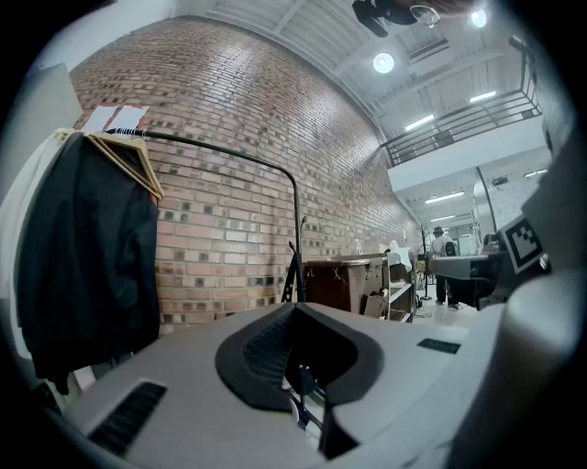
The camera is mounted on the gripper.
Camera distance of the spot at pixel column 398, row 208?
3117 mm
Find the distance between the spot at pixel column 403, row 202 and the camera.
3613 mm
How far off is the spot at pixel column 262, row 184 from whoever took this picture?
889 mm
